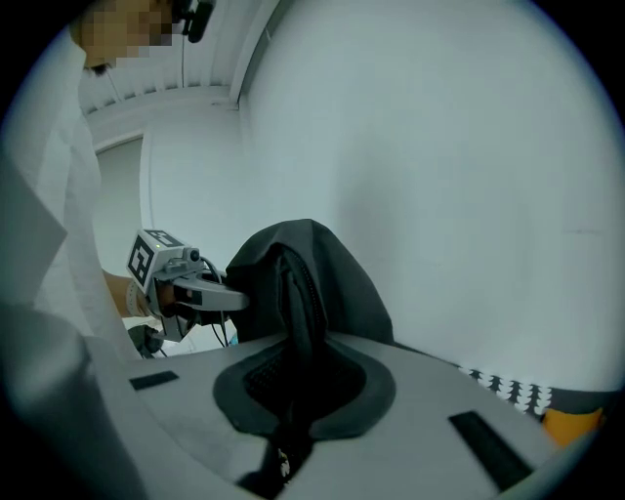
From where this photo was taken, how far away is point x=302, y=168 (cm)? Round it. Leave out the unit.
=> 64
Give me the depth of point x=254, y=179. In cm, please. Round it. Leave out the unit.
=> 112
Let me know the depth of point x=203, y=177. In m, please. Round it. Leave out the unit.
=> 1.02
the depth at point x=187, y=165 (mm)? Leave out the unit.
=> 940
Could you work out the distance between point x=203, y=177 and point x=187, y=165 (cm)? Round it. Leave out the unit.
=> 19
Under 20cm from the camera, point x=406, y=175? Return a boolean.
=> False
